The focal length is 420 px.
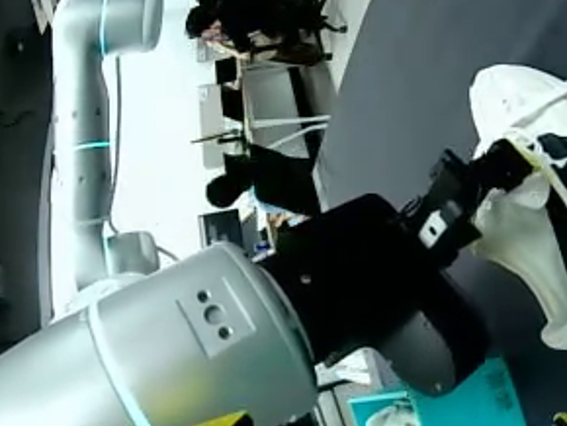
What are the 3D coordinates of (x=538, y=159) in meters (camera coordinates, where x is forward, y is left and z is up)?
(0.266, -0.187, 0.046)

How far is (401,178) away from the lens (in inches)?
26.78

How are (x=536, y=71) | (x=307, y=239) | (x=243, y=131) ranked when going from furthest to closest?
(x=243, y=131)
(x=536, y=71)
(x=307, y=239)

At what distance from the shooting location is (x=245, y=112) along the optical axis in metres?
3.512

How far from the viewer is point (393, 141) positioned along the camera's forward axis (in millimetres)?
692

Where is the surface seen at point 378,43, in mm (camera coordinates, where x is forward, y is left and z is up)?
(697, -154, 311)

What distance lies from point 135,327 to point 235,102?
143.89 inches

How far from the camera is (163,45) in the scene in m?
4.501

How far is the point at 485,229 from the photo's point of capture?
0.960ft

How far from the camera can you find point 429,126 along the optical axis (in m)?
0.566

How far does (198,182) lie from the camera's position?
3.799 meters

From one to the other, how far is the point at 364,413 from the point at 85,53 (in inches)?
31.47

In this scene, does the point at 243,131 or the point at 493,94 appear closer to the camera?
the point at 493,94

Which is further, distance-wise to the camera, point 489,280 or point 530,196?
point 489,280

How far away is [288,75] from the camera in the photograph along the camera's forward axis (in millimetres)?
4468

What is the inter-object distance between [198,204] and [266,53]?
4.698 feet

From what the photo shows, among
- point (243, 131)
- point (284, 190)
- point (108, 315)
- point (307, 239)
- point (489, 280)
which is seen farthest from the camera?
point (243, 131)

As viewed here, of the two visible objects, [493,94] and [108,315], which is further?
[493,94]

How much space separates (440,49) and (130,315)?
0.508 metres

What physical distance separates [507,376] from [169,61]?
4.706m

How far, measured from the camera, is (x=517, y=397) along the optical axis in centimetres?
41.9

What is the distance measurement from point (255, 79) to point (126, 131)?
4.829 feet

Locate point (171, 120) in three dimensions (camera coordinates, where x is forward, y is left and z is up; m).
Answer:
(4.061, 1.180, 0.945)
